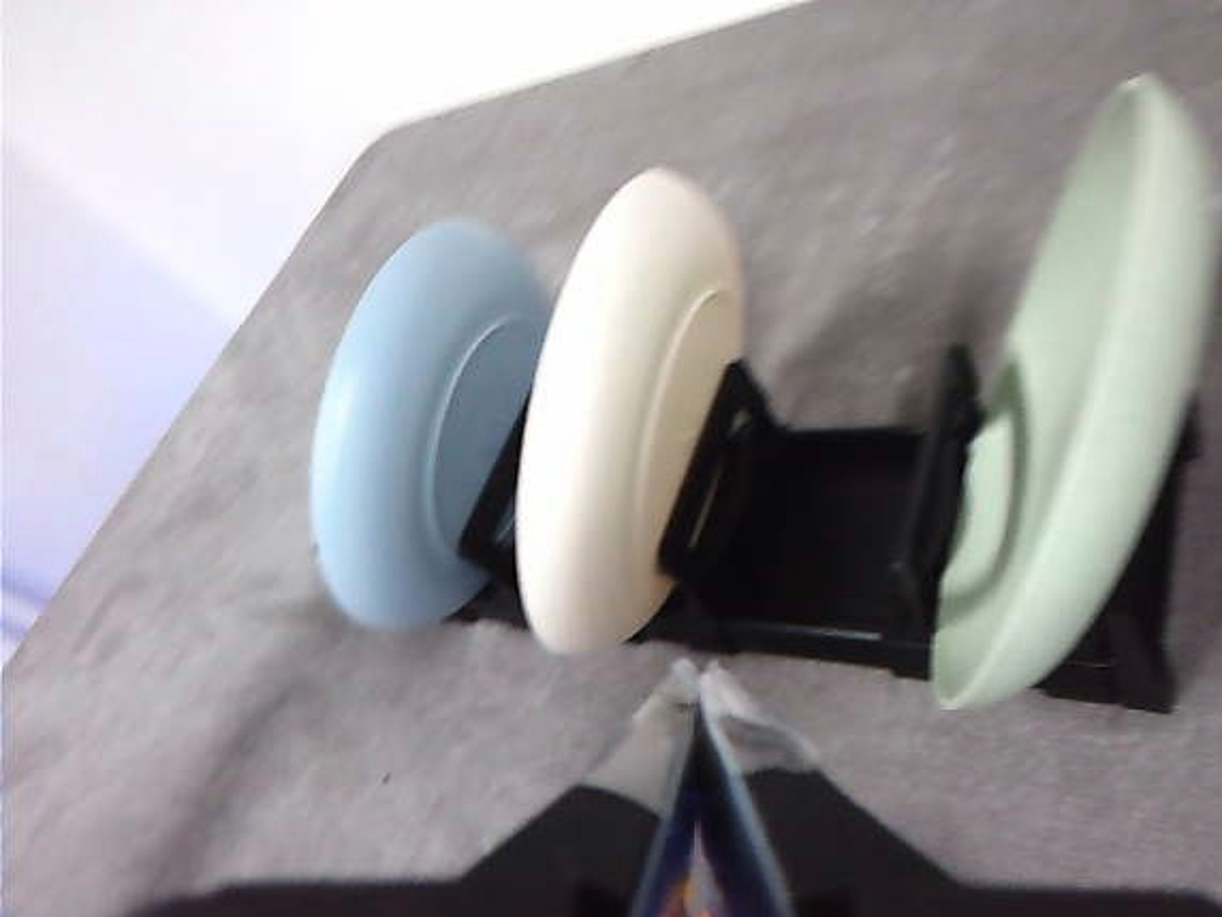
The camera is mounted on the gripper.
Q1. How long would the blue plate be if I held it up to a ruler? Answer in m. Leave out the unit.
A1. 0.184

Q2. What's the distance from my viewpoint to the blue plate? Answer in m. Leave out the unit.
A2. 0.405

